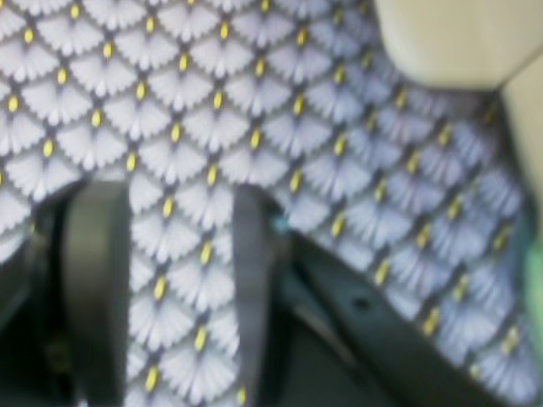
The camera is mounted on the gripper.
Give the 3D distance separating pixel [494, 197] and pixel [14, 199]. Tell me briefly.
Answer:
They're about 22.7 cm apart.
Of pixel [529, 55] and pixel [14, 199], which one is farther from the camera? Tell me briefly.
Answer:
The more distant is pixel [529, 55].
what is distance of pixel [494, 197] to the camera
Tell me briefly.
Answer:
Roughly 28.7 cm from the viewpoint.
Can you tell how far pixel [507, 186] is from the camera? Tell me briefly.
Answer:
Close to 29.2 cm.
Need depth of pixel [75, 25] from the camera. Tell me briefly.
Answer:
Around 26.9 cm.
